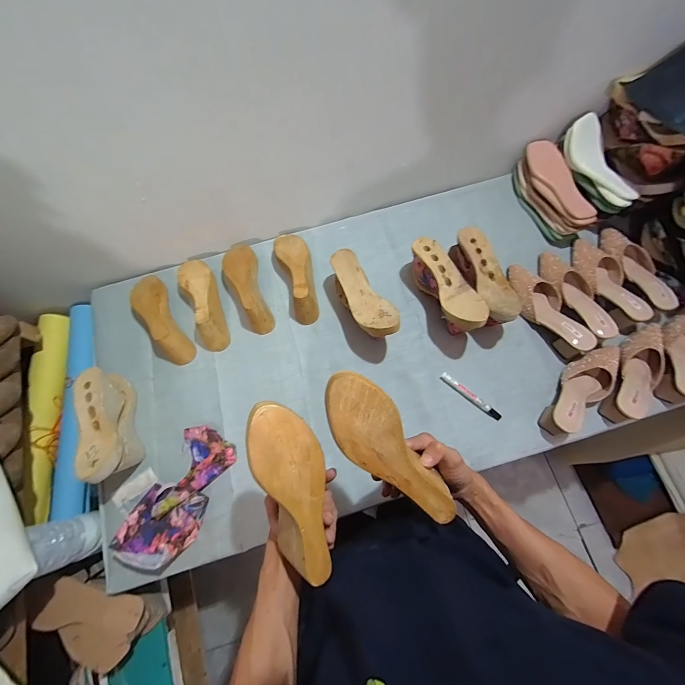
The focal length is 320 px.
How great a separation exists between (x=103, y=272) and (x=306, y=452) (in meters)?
0.830

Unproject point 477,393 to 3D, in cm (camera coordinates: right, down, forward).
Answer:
(30.9, 11.7, 74.0)

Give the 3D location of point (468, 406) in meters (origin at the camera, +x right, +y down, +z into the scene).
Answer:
(0.282, 0.142, 0.724)

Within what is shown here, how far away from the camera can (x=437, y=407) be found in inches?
28.43

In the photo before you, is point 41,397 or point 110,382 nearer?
point 110,382

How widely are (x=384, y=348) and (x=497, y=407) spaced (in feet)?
0.926

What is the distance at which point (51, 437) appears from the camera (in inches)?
32.74

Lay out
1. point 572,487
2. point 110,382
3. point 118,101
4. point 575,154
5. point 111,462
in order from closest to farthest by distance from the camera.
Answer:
point 118,101 < point 111,462 < point 110,382 < point 575,154 < point 572,487

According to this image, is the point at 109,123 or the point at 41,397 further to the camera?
the point at 41,397

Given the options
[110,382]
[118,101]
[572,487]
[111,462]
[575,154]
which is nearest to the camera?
[118,101]

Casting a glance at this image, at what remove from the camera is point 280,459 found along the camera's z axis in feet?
1.187

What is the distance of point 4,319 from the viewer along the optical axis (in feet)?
2.474

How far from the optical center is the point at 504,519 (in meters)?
0.439

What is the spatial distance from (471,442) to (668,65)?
970 millimetres

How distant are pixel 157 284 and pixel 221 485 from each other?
0.504m

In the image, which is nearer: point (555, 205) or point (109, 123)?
point (109, 123)

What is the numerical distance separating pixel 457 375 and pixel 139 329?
0.778m

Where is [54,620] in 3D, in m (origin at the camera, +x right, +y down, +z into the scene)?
(-0.561, 0.541, 0.631)

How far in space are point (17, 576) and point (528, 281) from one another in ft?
3.635

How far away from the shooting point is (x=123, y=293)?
82.3cm

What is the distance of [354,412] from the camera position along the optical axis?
37.4 centimetres

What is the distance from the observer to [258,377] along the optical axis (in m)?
0.758

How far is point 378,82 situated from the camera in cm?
74.2
